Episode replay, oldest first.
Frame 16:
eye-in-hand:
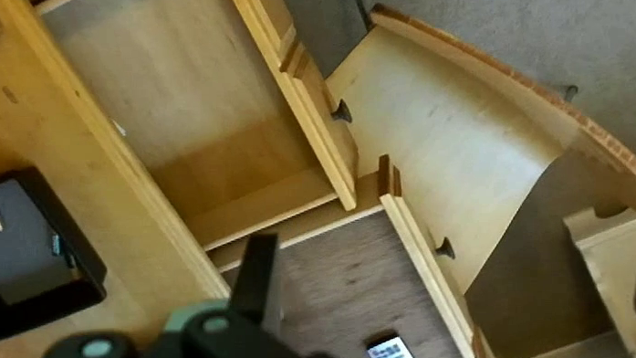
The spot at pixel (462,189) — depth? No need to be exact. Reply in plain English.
107 cm from the camera.
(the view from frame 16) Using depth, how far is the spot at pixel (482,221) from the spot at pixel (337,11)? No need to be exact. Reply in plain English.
Around 56 cm.
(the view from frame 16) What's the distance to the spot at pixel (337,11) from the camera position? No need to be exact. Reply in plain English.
About 138 cm from the camera.
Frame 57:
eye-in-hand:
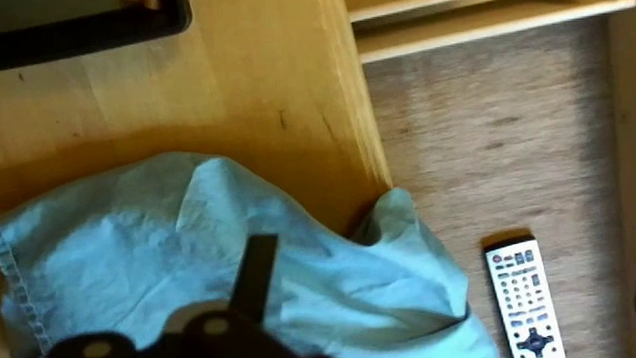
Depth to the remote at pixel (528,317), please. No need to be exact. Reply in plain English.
It's roughly 67 cm from the lens.
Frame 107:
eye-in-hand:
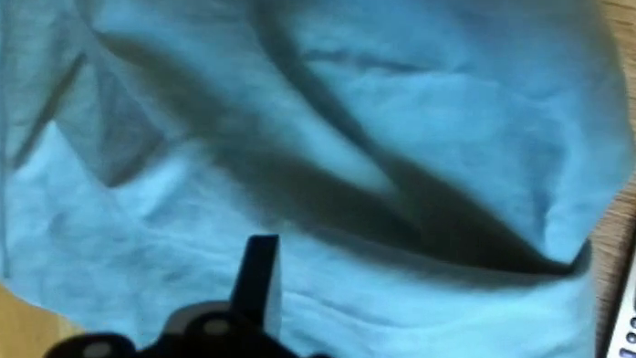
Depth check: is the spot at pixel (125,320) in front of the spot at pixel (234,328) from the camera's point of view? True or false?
false
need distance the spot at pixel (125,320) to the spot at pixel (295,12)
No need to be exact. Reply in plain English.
approx 13 cm
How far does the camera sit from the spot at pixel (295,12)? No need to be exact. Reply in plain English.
17 cm from the camera.
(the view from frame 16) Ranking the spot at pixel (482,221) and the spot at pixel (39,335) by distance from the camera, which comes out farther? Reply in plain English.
Looks like the spot at pixel (482,221).
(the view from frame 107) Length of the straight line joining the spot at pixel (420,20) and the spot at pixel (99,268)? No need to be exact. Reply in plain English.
Straight line: 14 cm.
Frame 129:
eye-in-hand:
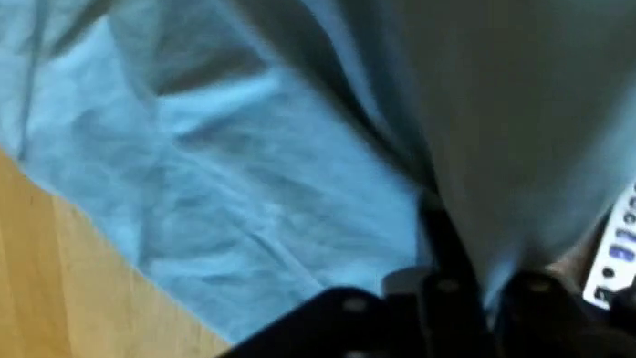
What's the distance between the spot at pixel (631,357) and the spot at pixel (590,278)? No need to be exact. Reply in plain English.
About 28 cm.
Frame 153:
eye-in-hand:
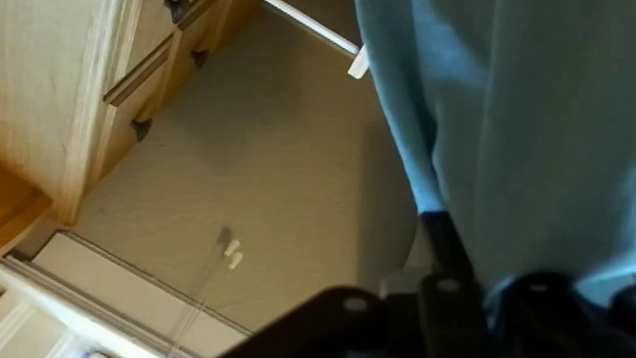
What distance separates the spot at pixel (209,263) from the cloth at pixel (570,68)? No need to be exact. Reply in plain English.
About 78 cm apart.
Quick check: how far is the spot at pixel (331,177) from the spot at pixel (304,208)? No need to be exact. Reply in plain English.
It's about 9 cm.
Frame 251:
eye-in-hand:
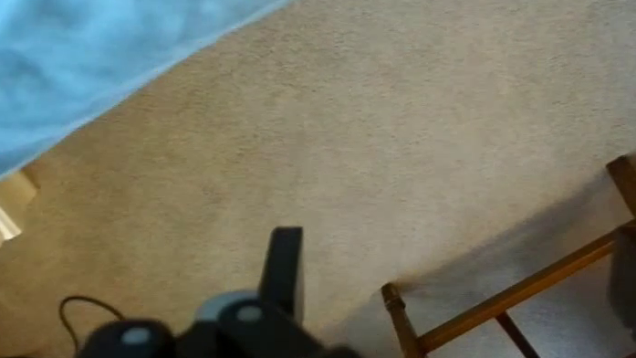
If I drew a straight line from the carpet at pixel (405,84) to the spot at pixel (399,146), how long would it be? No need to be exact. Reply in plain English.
11 cm or so.
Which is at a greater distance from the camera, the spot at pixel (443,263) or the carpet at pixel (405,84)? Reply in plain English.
My answer is the spot at pixel (443,263).
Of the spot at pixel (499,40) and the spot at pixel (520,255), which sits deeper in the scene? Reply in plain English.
Looks like the spot at pixel (520,255).
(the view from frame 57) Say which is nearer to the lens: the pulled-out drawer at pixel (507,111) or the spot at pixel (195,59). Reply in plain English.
The spot at pixel (195,59) is closest.
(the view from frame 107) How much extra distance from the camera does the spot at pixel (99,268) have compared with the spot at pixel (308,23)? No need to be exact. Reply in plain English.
6 cm more distance.
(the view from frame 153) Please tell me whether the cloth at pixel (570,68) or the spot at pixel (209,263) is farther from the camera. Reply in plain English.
Probably the spot at pixel (209,263).
